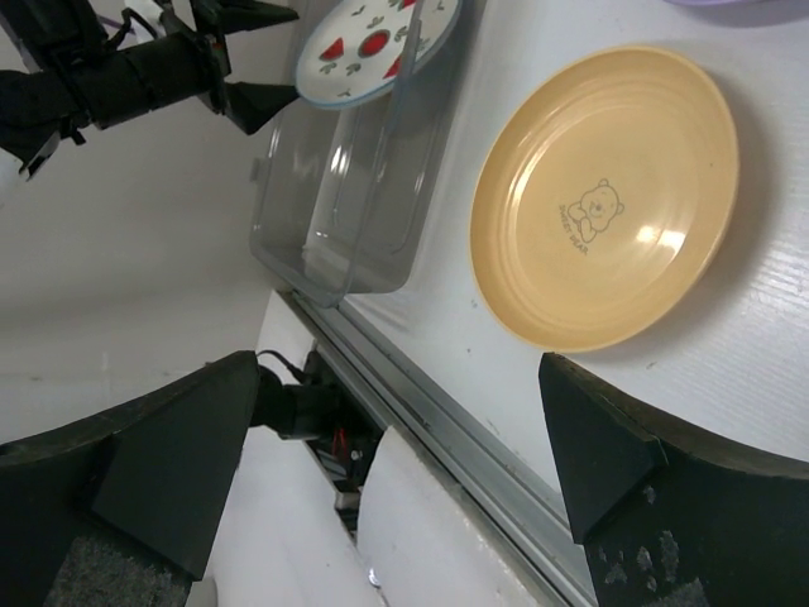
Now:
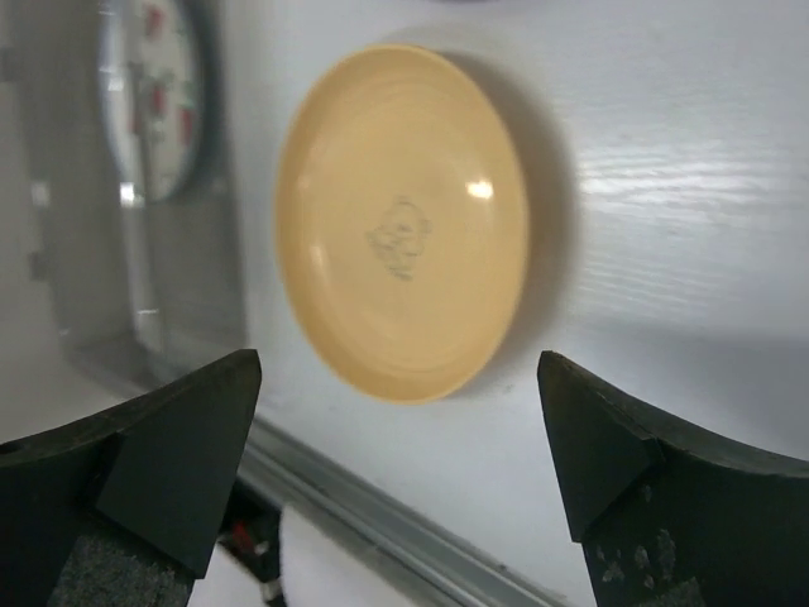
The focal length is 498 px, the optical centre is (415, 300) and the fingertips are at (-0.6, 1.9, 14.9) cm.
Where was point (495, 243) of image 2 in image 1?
[681, 236]
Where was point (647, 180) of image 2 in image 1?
out of view
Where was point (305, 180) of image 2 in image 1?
[520, 147]
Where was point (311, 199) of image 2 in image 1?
[518, 167]
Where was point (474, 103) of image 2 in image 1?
[711, 111]
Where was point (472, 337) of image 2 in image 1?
[629, 311]
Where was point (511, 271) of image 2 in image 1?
[692, 259]
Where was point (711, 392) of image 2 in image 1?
out of view
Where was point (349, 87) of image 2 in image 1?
[592, 79]
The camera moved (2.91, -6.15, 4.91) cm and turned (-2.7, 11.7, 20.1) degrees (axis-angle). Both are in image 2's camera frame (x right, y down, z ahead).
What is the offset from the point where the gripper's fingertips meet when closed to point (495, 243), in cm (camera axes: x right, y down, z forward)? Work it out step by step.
Same point in image 1: (681, 236)
Lens distortion: small
Corrected for the turn = (681, 236) rotated by (2.7, -11.7, -20.1) degrees = (527, 153)
Parallax in y = 153 - 243 = -90 px
Pixels from centre = 153 - 300 = -147 px
Depth = (focal length * move down - pixels from centre * move ahead) / parallax = (498 * (-6.15) - (-147) * 4.91) / (-90) = (-3062.7 - (-721.77)) / (-90) = -2340.93 / (-90) = 26.0 cm
Right of the camera = (x - centre x) * depth / focal length = (495 - 415) * 26.0 / 498 = 4.2 cm
Down from the camera = (y - centre y) * depth / focal length = (243 - 300) * 26.0 / 498 = -3.0 cm
From the fingertips = (right, down, depth) - fingertips = (4.2, -3.0, 26.0) - (-0.6, 1.9, 14.9) = (4.8, -4.9, 11.1) cm
Between the fingers? no
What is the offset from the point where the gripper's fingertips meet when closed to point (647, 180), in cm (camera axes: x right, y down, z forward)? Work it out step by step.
Same point in image 1: out of view, so can't triangulate
Depth ~ 20.0 cm
Right of the camera = (x - centre x) * depth / focal length = (647 - 415) * 20.0 / 498 = 9.3 cm
Down from the camera = (y - centre y) * depth / focal length = (180 - 300) * 20.0 / 498 = -4.8 cm
From the fingertips = (right, down, depth) - fingertips = (9.3, -4.8, 20.0) - (-0.6, 1.9, 14.9) = (9.9, -6.7, 5.1) cm
Between the fingers? no
